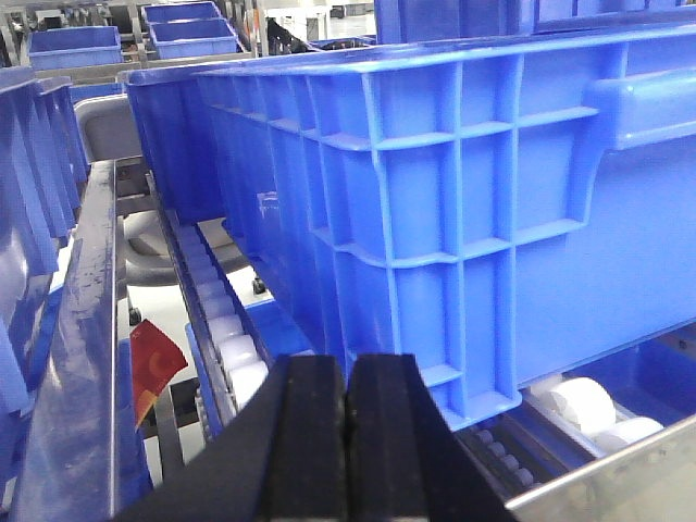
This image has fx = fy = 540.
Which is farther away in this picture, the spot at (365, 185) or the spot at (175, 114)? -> spot at (175, 114)
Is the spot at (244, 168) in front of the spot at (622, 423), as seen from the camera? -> no
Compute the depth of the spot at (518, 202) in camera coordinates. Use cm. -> 22.8
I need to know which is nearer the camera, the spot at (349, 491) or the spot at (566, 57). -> spot at (349, 491)
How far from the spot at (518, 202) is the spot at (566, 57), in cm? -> 6.0
